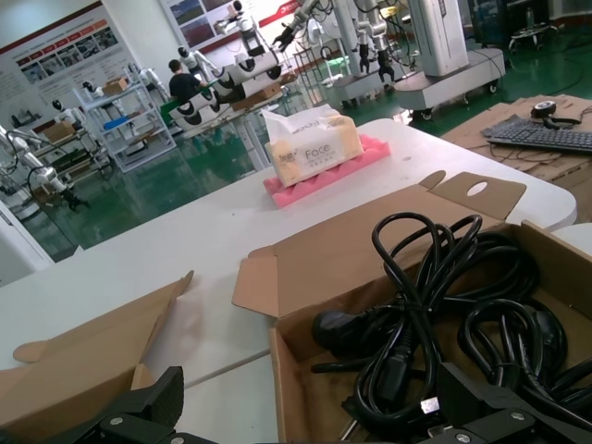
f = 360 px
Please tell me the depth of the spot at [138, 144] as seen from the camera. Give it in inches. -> approx. 199.6 inches
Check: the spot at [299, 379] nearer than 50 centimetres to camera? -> yes
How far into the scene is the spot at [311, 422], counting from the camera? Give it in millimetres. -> approx. 289 millimetres
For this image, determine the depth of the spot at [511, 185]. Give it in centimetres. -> approx. 37.0 centimetres
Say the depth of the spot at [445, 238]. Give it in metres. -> approx. 0.330 metres
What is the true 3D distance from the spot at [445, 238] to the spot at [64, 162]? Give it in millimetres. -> approx. 5916 millimetres
